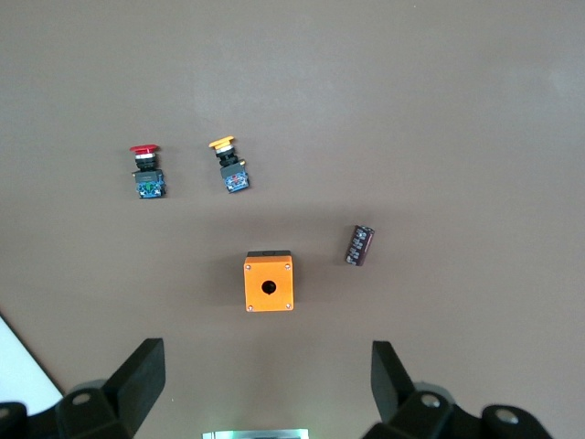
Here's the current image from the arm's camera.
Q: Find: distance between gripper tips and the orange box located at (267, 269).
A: Something like 36.6 cm.
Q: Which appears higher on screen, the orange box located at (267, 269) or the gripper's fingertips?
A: The orange box located at (267, 269) is higher in the image.
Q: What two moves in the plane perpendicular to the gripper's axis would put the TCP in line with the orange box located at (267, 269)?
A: It's 2.7 cm left and 5.4 cm down.
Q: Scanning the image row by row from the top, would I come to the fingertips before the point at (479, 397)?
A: Yes.
